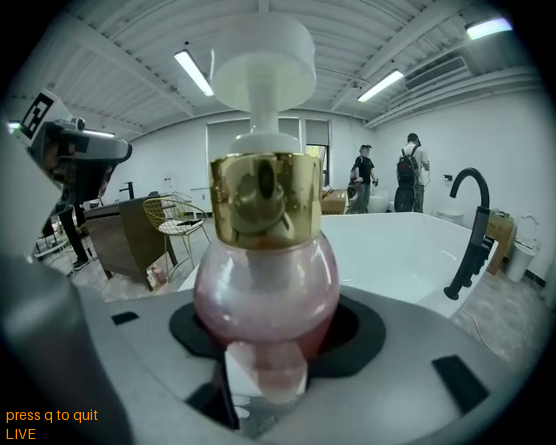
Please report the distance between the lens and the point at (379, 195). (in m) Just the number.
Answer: 2.75
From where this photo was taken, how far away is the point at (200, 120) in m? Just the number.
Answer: 2.73
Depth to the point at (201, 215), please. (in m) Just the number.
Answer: 3.10
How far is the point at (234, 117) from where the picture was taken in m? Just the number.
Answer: 2.80
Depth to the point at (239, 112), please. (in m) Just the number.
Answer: 2.76
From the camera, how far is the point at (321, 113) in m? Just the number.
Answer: 2.82
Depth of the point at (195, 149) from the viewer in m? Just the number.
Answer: 2.96
